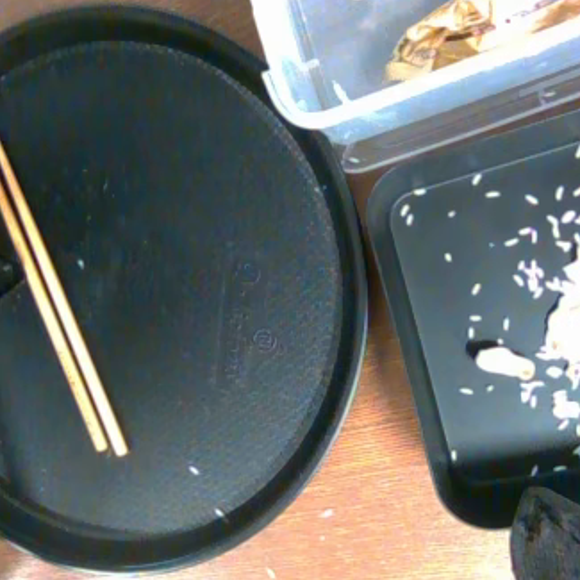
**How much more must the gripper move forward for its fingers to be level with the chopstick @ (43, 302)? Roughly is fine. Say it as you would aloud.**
Twenty-nine centimetres.

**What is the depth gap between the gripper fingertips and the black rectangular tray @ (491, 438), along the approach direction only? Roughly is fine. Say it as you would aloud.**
Nineteen centimetres.

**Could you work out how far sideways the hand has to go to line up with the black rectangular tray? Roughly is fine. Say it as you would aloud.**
Right fourteen centimetres.

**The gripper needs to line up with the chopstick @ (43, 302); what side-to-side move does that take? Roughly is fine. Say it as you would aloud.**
Left thirteen centimetres.

